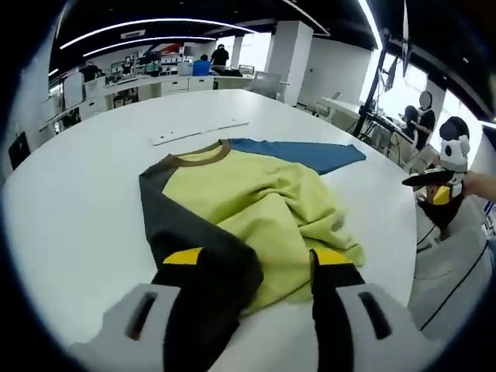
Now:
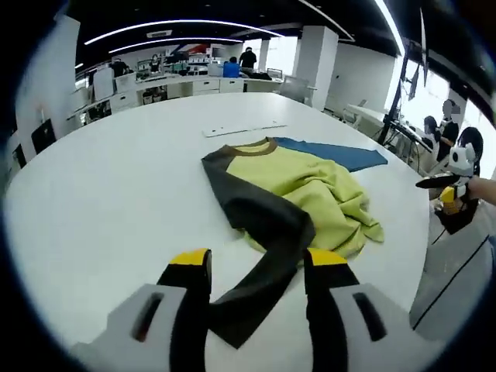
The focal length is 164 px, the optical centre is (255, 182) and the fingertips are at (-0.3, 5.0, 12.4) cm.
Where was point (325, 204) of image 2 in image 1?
[280, 233]
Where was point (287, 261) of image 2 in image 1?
[226, 312]
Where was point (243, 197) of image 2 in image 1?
[170, 230]
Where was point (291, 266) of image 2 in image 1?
[230, 318]
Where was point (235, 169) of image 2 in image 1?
[174, 186]
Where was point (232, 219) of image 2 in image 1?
[159, 258]
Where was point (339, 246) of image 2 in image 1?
[295, 290]
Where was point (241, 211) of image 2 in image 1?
[166, 250]
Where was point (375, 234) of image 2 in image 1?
[354, 257]
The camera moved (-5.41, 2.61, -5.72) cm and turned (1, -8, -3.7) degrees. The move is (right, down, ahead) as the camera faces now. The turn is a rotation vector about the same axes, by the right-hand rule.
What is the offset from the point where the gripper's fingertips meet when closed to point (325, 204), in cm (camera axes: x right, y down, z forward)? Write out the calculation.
Match in image 1: (280, 233)
Lens distortion: small
Corrected for the turn = (280, 233) rotated by (-1, 8, 3.7) degrees = (301, 240)
Disparity in y = 240 - 204 = 36 px
Pixels from centre = 240 - 182 = 58 px
Depth = (focal length × move down - pixels from centre × move ahead) / disparity = (164 × 2.61 - 58 × (-5.72)) / 36 = (428.04 - (-331.76)) / 36 = 759.8 / 36 = 21.1 cm
Right of the camera ≈ 9.6 cm
Down from the camera ≈ 3.1 cm
From the fingertips = (right, down, depth) - fingertips = (9.6, 3.1, 21.1) - (-0.3, 5.0, 12.4) = (9.9, -1.9, 8.7) cm
Between the fingers? no
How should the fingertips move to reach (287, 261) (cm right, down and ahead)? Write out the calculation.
Match in image 1: (226, 312)
Lens distortion: too large to triangulate
Depth by eye ≈ 17.1 cm
Right of the camera ≈ 3.8 cm
Down from the camera ≈ 9.2 cm
From the fingertips = (right, down, depth) - fingertips = (3.8, 9.2, 17.1) - (-0.3, 5.0, 12.4) = (4.1, 4.2, 4.7) cm
Between the fingers? no
